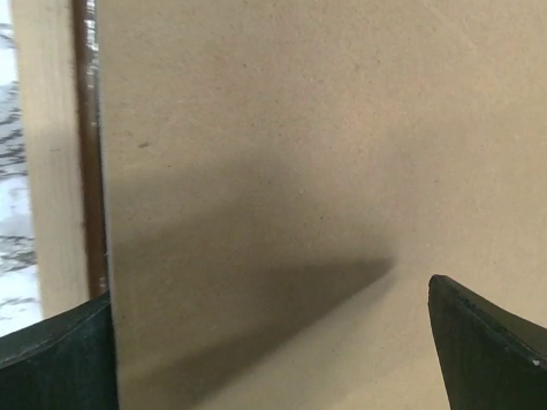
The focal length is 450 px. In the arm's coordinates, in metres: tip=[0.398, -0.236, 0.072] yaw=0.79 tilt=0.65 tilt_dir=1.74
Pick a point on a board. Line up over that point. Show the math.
Board: pixel (341, 124)
Spot straight below the gripper: (289, 280)
Offset right in the picture ≈ 0.019 m
Offset up in the picture ≈ 0.050 m
Picture right, in the arm's axes = (cos(yaw), sin(yaw)) = (cos(0.79), sin(0.79)) = (0.704, 0.710)
Picture up, in the arm's axes = (-sin(yaw), cos(yaw)) = (-0.710, 0.704)
Move = offset right · picture right + offset up · picture up = 0.019 · (0.704, 0.710) + 0.050 · (-0.710, 0.704) = (-0.022, 0.049) m
Goal = tip + move = (0.398, -0.236) + (-0.022, 0.049) = (0.376, -0.187) m
Length of the move = √((-0.022)² + 0.049²) = 0.054 m
Lined up before the move (within 0.02 m)? 0.054 ≥ 0.02, so no
